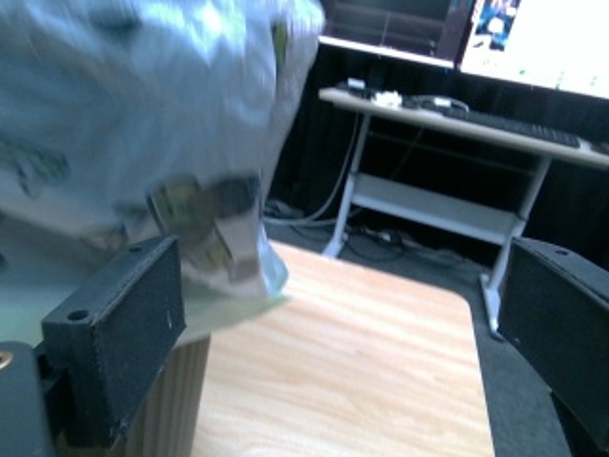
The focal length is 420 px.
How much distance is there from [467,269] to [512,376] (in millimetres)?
727

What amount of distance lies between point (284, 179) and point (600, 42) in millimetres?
1496

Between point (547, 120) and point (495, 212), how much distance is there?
1.426 ft

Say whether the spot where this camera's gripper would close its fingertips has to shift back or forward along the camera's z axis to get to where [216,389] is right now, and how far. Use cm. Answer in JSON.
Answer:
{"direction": "forward", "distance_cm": 21.4}

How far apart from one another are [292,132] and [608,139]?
1.42 m

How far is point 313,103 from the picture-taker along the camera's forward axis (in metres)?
2.06

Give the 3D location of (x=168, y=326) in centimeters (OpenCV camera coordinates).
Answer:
(-2.8, 2.1, 8.6)

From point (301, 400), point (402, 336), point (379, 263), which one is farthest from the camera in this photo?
point (379, 263)

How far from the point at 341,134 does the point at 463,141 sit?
1.859 ft

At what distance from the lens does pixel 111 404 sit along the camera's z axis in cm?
6.4

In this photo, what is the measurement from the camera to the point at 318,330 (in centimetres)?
41.5

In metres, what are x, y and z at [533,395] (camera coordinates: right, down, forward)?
(0.727, 0.528, 1.300)

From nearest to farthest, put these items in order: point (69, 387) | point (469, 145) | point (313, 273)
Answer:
1. point (69, 387)
2. point (313, 273)
3. point (469, 145)

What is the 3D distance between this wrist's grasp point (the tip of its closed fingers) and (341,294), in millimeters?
377

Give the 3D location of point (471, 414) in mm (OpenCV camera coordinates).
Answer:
(141, 157, 347)

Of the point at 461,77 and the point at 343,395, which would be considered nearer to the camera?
the point at 343,395

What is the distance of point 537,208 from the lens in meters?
1.88

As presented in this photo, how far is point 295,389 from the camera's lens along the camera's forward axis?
34.1cm

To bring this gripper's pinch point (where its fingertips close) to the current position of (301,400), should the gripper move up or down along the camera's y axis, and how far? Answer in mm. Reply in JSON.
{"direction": "down", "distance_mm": 132}

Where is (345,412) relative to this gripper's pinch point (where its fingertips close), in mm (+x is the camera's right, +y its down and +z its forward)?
(23, 139, 215)

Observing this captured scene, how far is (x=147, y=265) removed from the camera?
78 mm

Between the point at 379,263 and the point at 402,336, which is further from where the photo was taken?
the point at 379,263

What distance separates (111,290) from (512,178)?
1949mm

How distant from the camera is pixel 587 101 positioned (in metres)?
1.66

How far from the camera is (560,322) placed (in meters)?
0.08

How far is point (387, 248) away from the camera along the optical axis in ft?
6.85

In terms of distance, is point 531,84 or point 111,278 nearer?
point 111,278
